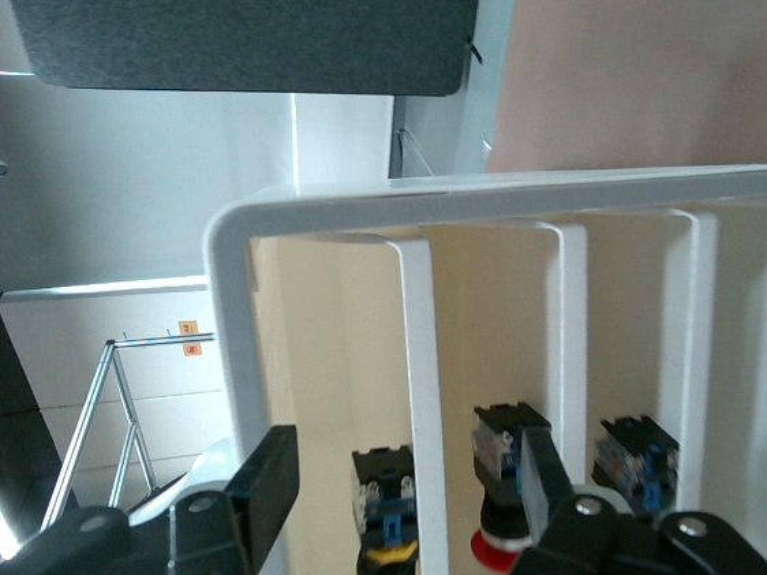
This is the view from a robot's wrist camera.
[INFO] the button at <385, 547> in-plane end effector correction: 2 cm to the left / 7 cm down
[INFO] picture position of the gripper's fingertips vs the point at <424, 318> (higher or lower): lower
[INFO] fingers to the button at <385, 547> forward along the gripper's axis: 7 cm
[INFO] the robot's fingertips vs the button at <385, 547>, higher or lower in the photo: higher
